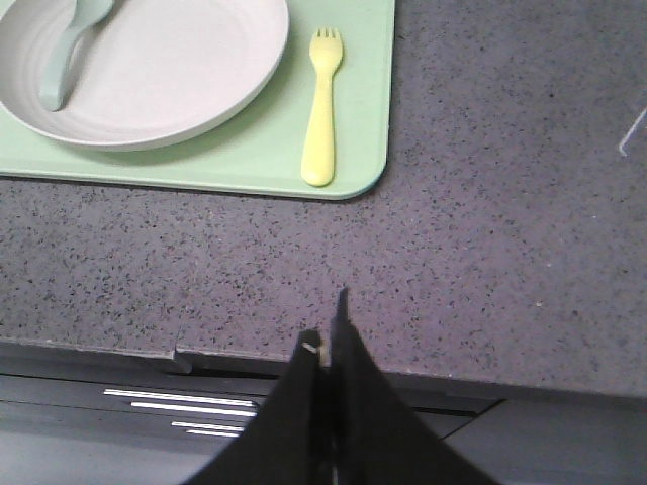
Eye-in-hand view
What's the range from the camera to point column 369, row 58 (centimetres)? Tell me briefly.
Looking through the camera, point column 369, row 58 is about 39.6cm away.
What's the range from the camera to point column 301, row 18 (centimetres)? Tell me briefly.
Looking through the camera, point column 301, row 18 is about 42.0cm away.
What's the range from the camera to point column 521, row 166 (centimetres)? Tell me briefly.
Looking through the camera, point column 521, row 166 is about 34.4cm away.
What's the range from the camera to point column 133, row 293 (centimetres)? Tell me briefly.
Looking through the camera, point column 133, row 293 is about 31.0cm away.
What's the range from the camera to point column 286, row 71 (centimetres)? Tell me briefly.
Looking through the camera, point column 286, row 71 is about 39.3cm away.
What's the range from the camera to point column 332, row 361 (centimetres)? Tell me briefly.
Looking through the camera, point column 332, row 361 is about 9.6cm away.
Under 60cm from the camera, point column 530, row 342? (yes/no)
yes
